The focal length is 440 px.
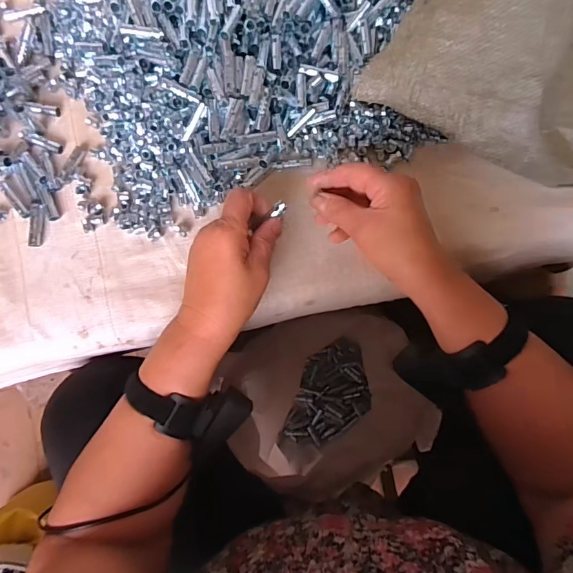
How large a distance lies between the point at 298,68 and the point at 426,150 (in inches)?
6.35

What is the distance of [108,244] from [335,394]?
59.4 cm

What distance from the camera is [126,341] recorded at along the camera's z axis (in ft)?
1.464

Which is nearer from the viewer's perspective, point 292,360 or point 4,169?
point 4,169

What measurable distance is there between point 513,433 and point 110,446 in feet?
1.153

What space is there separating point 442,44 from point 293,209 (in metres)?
0.204

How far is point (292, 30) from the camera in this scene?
468 mm

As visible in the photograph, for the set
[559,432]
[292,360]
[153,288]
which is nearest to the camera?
[559,432]

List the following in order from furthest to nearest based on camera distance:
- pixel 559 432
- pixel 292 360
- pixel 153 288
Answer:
1. pixel 292 360
2. pixel 153 288
3. pixel 559 432

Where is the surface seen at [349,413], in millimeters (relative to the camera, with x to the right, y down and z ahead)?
(129, 260, 895)

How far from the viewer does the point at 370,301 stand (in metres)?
0.477

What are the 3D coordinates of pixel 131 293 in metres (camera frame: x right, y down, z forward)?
(-0.157, 0.007, 0.442)

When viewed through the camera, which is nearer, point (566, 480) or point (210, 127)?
point (566, 480)

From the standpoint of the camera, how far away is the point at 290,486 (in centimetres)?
64.0

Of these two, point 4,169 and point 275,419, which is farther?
point 275,419

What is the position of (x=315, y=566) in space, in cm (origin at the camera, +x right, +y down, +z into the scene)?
(2.4, 22.5, 35.2)

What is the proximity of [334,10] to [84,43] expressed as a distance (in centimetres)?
27.0

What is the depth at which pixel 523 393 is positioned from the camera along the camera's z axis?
0.378 meters

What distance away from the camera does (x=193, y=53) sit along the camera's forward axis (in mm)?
449

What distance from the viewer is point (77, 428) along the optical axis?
46.9cm

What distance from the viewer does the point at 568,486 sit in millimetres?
363

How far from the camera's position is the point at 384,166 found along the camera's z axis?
18.44 inches

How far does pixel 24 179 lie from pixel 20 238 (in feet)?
0.203
